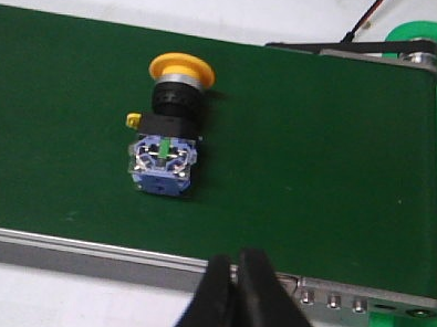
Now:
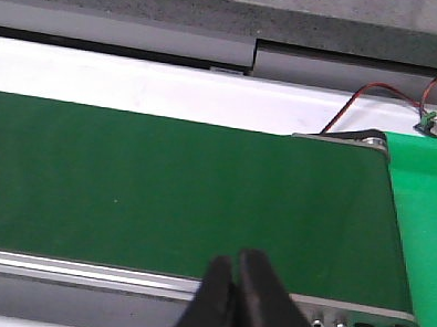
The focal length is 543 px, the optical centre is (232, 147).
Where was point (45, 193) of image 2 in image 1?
[31, 151]
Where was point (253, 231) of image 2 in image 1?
[269, 195]
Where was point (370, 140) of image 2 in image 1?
[417, 57]
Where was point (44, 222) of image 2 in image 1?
[32, 190]
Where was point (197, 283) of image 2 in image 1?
[203, 264]
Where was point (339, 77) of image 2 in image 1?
out of view
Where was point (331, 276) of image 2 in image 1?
[354, 255]
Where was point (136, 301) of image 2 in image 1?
[140, 270]
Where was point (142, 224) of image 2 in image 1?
[141, 190]
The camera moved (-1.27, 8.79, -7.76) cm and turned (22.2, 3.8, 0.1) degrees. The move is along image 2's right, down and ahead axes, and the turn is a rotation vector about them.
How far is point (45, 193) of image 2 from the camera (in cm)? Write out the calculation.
Match in image 1: (31, 151)
Lens distortion: small
Corrected for the turn = (31, 151) rotated by (-22.2, -3.8, -0.1) degrees = (-30, 377)
Parallax in y = 377 - 193 = 184 px
Pixels from centre = 377 - 147 = 230 px
Depth = (focal length * move down - pixels from centre * move ahead) / parallax = (543 * 8.79 - 230 * (-7.76)) / 184 = (4772.97 - (-1784.8)) / 184 = 6557.77 / 184 = 35.6 cm
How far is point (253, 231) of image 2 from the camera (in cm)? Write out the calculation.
Match in image 1: (269, 195)
Lens distortion: small
Corrected for the turn = (269, 195) rotated by (-22.2, -3.8, -0.1) degrees = (235, 426)
Parallax in y = 426 - 231 = 195 px
Pixels from centre = 426 - 147 = 279 px
Depth = (focal length * move down - pixels from centre * move ahead) / parallax = (543 * 8.79 - 279 * (-7.76)) / 195 = (4772.97 - (-2165.04)) / 195 = 6938.01 / 195 = 35.6 cm
